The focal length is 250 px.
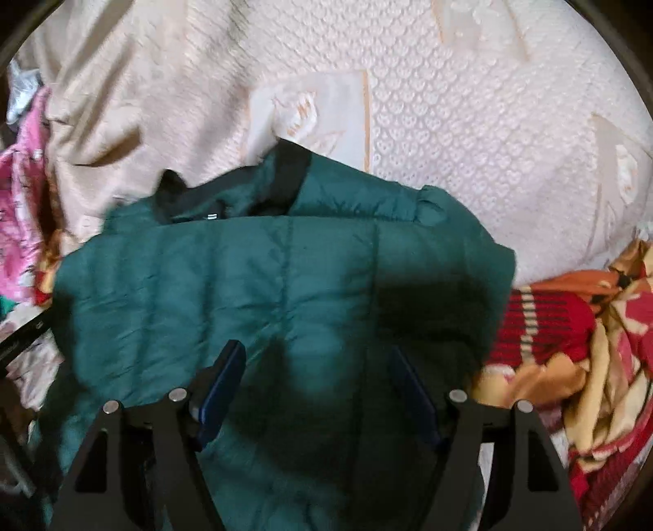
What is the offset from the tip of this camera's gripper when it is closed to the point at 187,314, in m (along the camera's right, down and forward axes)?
(-0.076, -0.016, 0.002)

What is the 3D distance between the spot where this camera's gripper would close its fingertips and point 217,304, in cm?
6.0

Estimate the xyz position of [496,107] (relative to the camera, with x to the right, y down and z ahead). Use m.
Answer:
(0.141, -0.133, 0.121)

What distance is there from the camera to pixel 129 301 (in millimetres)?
140

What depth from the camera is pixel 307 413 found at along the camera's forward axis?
4.16 inches

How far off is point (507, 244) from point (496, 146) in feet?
0.257

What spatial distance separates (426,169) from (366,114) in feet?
0.215

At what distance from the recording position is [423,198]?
0.150 meters

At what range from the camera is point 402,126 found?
0.161 meters

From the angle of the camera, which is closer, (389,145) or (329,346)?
(329,346)

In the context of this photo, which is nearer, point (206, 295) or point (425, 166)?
point (206, 295)

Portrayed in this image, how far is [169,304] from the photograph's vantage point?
135mm

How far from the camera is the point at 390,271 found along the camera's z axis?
0.123 m

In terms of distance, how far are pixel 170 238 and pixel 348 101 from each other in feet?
0.569

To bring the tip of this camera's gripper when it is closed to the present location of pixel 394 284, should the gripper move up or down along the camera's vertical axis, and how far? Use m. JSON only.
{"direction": "up", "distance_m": 0.033}

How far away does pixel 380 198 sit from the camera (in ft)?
0.510

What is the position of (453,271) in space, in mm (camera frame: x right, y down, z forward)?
(74, -4, 121)

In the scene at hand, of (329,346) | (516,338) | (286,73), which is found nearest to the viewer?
(329,346)

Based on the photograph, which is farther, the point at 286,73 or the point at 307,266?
the point at 286,73

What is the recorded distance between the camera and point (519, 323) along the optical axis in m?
0.152

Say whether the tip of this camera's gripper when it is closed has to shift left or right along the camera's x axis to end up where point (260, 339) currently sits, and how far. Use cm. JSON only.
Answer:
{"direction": "left", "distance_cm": 2.9}

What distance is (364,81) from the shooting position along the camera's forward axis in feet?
0.513

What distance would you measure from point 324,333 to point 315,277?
0.028m

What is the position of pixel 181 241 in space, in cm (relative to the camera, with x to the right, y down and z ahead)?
(-8.6, -2.4, 14.3)

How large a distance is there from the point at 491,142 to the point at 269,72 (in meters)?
0.199

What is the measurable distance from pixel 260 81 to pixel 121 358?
0.832 feet

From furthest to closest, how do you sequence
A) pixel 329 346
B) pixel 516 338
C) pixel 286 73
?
1. pixel 286 73
2. pixel 516 338
3. pixel 329 346
